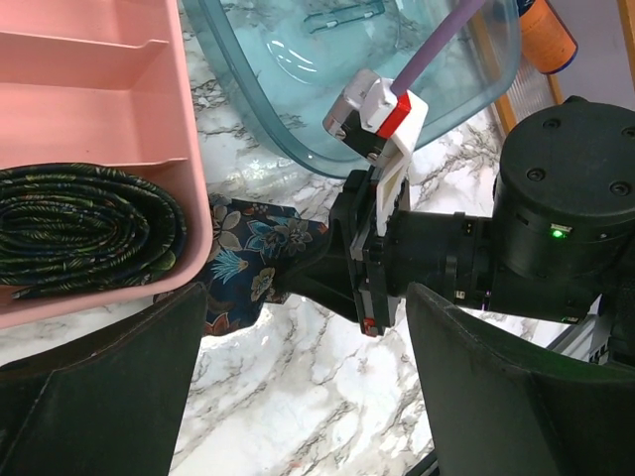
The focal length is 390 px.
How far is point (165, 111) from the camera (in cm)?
21.6
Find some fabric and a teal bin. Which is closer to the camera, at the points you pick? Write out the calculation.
Fabric: pixel (84, 227), depth ≈ 19.8 cm
Teal bin: pixel (283, 57), depth ≈ 32.9 cm
Comparison: 19.8 < 32.9
Closer to the camera: fabric
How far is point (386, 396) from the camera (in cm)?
40.1
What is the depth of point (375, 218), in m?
0.214
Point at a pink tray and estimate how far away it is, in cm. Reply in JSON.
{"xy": [95, 84], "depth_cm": 23.7}
